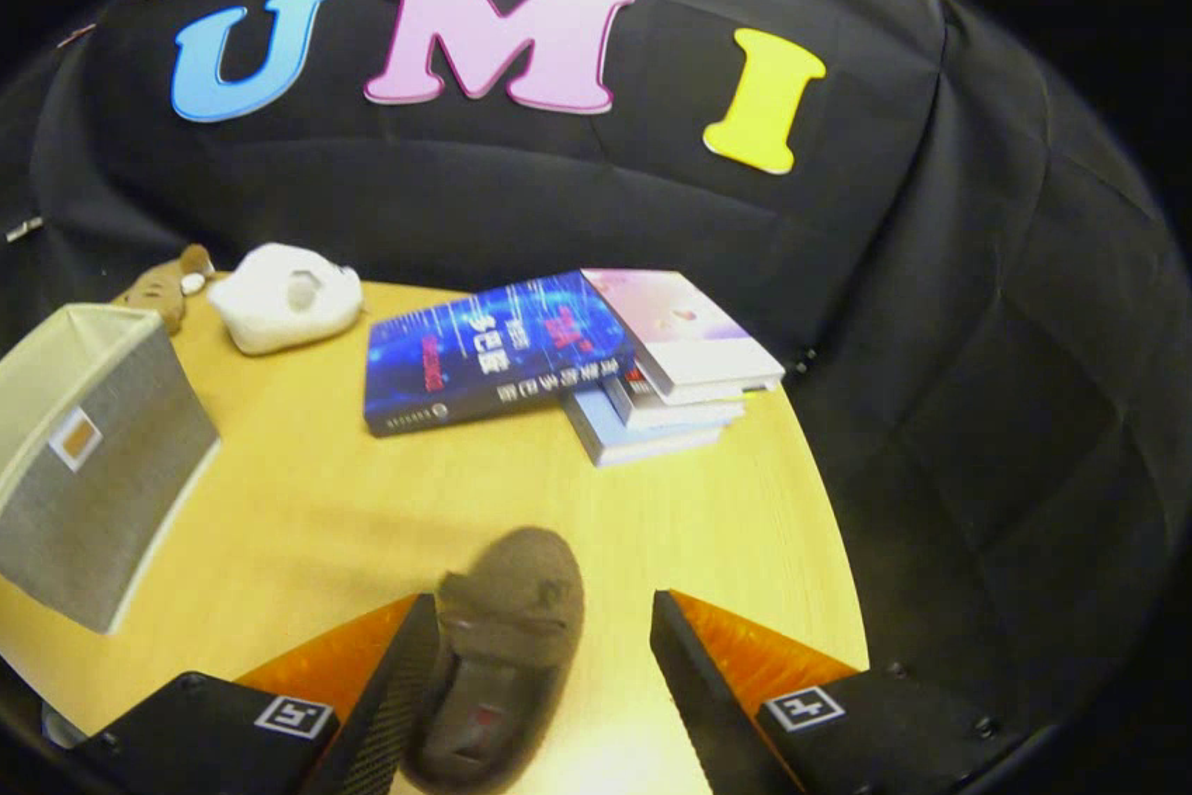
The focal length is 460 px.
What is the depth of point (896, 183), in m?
0.54
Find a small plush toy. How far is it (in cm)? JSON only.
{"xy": [170, 281], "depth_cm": 52.2}
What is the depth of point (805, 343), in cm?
86.5
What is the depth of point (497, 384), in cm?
41.8
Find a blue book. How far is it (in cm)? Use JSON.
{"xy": [482, 354], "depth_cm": 44.3}
